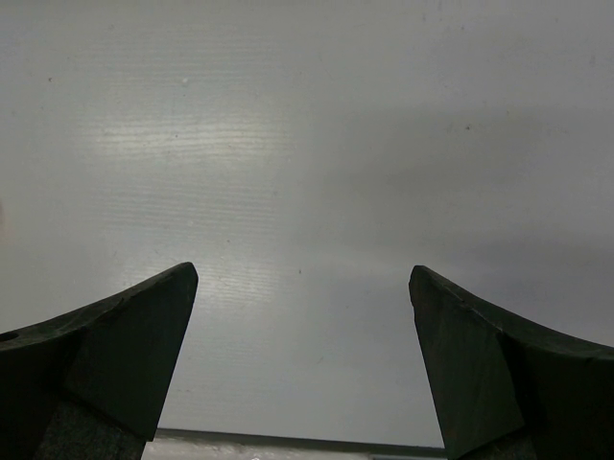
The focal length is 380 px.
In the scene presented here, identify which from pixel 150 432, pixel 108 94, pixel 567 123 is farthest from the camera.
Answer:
pixel 108 94

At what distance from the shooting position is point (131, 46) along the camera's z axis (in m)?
0.285

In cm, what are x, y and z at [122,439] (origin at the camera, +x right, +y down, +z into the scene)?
(-4.9, 5.4, 9.5)

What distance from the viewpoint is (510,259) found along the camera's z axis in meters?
0.279

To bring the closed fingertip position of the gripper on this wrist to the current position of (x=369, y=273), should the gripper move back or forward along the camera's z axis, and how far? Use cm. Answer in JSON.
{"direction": "forward", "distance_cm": 13.8}

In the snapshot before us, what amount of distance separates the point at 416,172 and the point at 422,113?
1.68 inches

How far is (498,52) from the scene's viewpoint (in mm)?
267

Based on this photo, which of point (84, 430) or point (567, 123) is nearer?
point (84, 430)

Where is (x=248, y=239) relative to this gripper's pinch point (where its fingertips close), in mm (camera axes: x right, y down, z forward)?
(-45, -10, 142)

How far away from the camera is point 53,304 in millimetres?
307

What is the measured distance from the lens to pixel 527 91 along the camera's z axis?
0.268m

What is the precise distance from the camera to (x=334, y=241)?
287 millimetres

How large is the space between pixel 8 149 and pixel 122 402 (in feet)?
0.996

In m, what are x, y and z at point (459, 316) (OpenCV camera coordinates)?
(0.038, 0.023, 0.098)

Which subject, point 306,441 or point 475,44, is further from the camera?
point 306,441

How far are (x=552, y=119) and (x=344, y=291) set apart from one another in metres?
0.196

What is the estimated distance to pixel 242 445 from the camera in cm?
30.6

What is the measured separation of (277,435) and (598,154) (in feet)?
1.063

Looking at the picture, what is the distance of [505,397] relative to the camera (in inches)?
2.91

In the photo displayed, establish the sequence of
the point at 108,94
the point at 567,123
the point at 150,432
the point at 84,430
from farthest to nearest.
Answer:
the point at 108,94, the point at 567,123, the point at 150,432, the point at 84,430

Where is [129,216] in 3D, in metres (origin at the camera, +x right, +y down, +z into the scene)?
(-0.146, -0.009, 0.296)

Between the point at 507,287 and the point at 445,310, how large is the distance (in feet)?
0.669

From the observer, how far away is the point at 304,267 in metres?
0.291

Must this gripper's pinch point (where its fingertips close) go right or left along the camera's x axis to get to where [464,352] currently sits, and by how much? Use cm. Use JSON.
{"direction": "right", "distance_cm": 4.3}

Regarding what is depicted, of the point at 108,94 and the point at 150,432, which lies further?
the point at 108,94

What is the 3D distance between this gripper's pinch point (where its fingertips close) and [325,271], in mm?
142

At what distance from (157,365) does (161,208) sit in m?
0.202
